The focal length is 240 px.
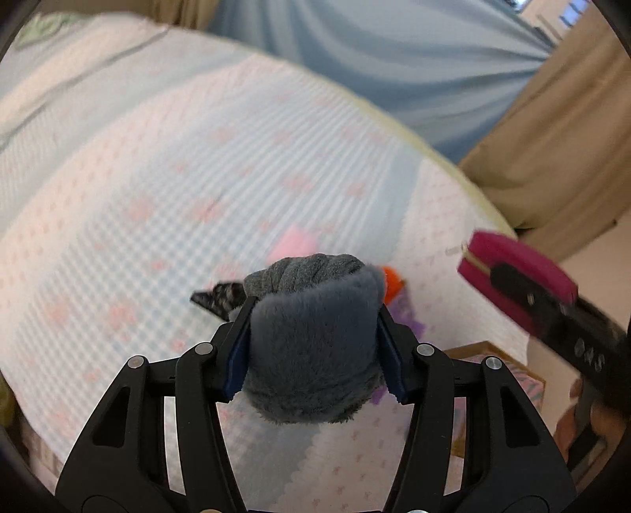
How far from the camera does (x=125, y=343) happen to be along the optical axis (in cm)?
21.8

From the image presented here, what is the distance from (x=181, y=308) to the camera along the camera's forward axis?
27.4 centimetres

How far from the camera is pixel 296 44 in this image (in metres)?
0.679

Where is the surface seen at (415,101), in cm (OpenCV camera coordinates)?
(35.3, -51.8, 68.2)

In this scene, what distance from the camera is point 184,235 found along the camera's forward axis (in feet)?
1.055

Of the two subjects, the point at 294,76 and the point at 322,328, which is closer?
the point at 322,328

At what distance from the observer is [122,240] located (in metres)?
0.277

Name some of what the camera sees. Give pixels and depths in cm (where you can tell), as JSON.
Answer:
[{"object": "bedspread", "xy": [157, 205], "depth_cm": 32.5}, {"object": "black patterned cloth", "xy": [219, 296]}]

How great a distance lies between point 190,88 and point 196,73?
114 millimetres

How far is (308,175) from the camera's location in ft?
1.504

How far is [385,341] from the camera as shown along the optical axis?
8.7 centimetres

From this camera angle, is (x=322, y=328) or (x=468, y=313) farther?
(x=468, y=313)

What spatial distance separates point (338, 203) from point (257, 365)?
15.32 inches

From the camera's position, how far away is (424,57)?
54.8 cm

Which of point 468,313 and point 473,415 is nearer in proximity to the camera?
point 473,415

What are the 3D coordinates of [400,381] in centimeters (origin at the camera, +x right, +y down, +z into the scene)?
(2.7, 4.2, 6.4)

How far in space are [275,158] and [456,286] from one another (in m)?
0.468

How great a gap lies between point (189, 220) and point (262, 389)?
315 millimetres
